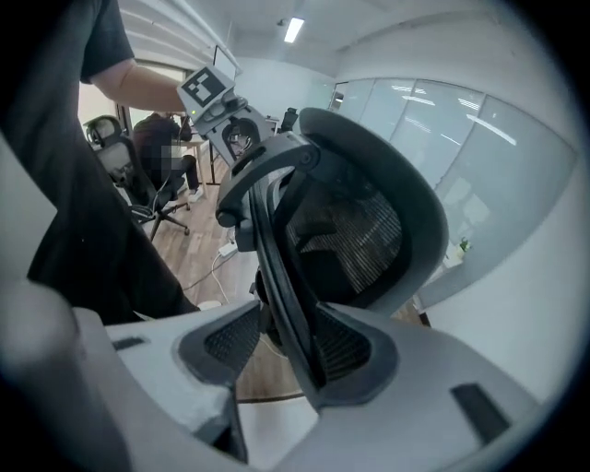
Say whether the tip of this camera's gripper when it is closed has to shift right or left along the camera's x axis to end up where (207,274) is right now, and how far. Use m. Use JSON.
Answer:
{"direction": "left", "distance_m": 0.696}

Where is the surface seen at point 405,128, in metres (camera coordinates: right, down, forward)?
(1.630, -1.533, 1.397)

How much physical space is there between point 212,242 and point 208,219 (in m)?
0.325

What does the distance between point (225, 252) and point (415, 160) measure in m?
2.492

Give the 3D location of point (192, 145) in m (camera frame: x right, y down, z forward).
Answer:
(-0.985, -0.862, 1.037)

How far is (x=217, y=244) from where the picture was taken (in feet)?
3.979

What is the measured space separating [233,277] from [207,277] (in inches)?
8.45

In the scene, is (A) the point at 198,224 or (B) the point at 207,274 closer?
(B) the point at 207,274

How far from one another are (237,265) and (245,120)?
1.118 metres

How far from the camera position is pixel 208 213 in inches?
56.12

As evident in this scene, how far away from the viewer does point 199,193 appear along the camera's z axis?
1509mm

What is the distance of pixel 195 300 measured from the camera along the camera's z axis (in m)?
0.852

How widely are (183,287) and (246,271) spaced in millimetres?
533

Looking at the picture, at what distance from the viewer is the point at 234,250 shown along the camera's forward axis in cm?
120.9

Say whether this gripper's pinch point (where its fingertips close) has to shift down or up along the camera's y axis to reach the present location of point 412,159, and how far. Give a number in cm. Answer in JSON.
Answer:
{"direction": "up", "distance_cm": 104.1}

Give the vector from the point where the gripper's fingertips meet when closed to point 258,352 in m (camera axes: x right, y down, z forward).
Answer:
(-0.224, 0.740, 0.635)

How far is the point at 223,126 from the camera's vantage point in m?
0.199

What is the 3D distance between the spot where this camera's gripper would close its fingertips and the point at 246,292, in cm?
105.0

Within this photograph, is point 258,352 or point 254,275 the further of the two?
point 254,275

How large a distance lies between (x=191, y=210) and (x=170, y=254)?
0.596m

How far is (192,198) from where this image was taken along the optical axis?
4.711ft

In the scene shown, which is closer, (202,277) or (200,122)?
(200,122)

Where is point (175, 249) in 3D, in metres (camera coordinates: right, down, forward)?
(-1.094, 0.147, 1.058)

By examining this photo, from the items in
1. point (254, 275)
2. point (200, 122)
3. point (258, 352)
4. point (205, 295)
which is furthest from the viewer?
point (254, 275)

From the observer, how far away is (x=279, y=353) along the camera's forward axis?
76.7 centimetres

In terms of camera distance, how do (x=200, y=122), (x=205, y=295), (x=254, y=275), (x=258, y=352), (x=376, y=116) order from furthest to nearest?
(x=376, y=116), (x=254, y=275), (x=205, y=295), (x=258, y=352), (x=200, y=122)

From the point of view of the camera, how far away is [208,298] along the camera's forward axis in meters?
0.894
